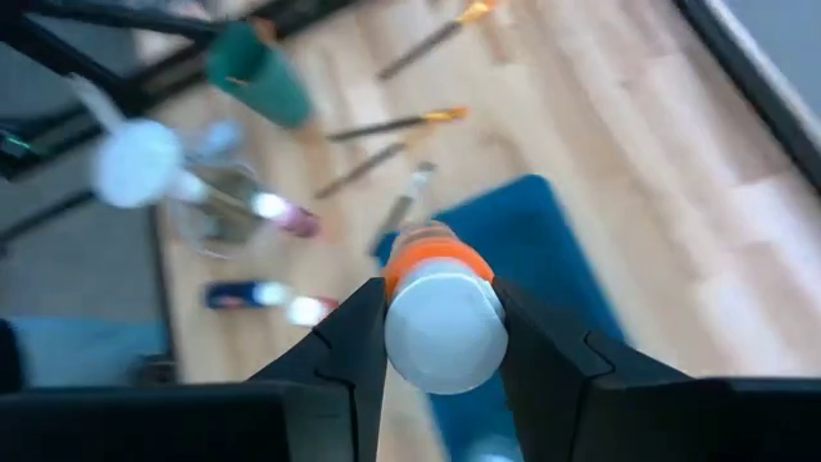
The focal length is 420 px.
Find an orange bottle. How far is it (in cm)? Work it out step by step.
Location: (436, 302)
Opposite edges: (388, 310), (502, 306)
Size in pixels = sqrt((502 - 388)**2 + (310 - 306)**2) = 114 px
Actual size ~ 2.5 cm
Distance = focal length * actual size / size in pixels = 420 * 2.5 / 114 = 9.2 cm
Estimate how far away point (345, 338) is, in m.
0.072
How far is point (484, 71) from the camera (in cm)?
52.6
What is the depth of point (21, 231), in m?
0.756
